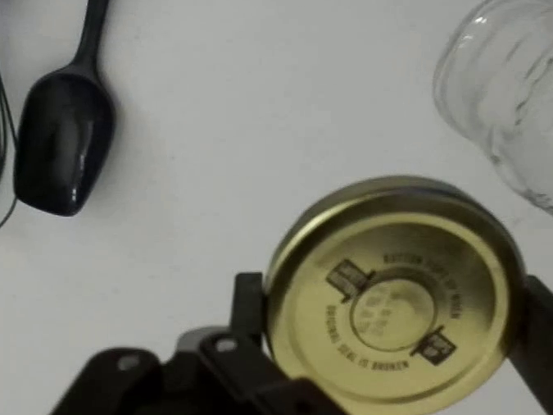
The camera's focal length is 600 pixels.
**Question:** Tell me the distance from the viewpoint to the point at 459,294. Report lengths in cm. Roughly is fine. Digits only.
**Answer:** 14

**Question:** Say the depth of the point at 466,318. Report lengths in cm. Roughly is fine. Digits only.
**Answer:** 15

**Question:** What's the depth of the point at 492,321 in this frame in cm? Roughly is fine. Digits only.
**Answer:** 15

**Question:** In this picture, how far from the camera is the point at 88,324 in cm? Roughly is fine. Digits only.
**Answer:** 43

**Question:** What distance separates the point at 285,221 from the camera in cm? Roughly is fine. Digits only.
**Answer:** 40

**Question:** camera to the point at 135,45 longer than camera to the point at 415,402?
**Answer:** Yes.

